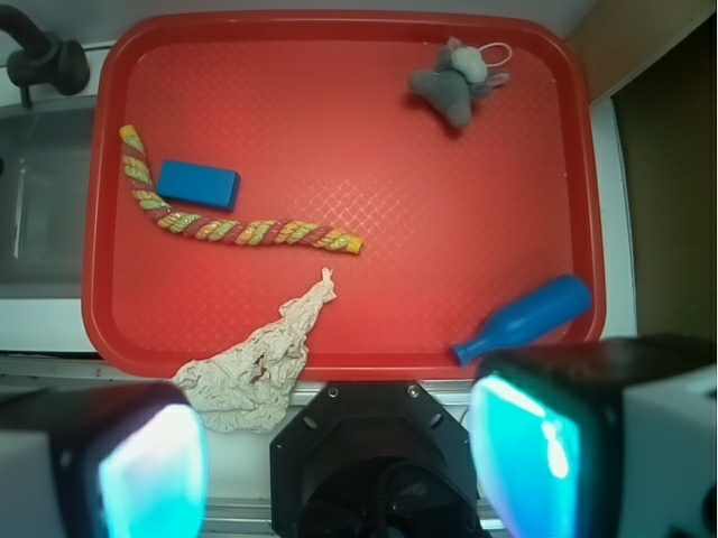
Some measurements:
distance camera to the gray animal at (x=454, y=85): 288 mm
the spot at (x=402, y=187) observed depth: 307 mm
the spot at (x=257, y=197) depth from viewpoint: 305 mm
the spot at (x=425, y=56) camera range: 316 mm
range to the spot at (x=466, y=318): 299 mm
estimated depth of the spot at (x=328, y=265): 301 mm
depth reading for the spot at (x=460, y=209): 307 mm
